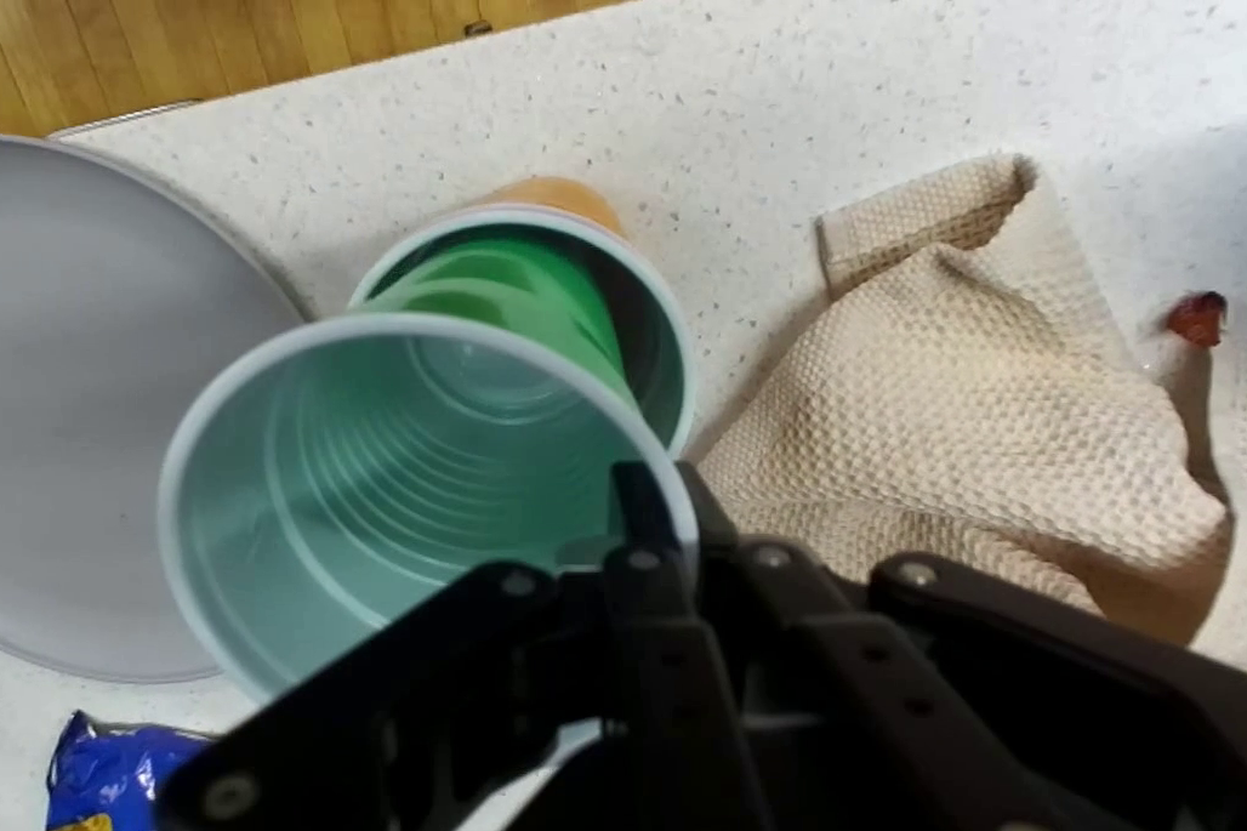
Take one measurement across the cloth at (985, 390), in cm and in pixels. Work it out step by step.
Real size: about 13.9 cm
Edges: (820, 315), (1216, 496)
Size in the image = sqrt((1216 - 820)^2 + (496 - 315)^2) = 435 px
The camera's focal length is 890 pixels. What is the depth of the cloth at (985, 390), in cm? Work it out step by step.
Depth = focal length * real size / size in the image = 890 * 13.9 / 435 = 28.4 cm
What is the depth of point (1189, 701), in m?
0.10
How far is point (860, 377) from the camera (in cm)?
30.7
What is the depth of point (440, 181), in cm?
32.4
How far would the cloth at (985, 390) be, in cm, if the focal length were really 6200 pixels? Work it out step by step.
Depth = focal length * real size / size in the image = 6200 * 13.9 / 435 = 198.1 cm
